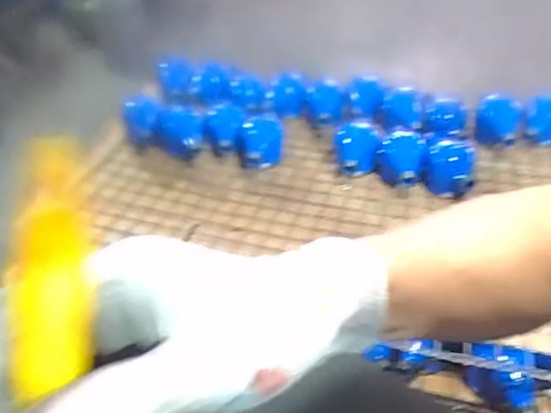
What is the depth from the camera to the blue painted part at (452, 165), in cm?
92.2
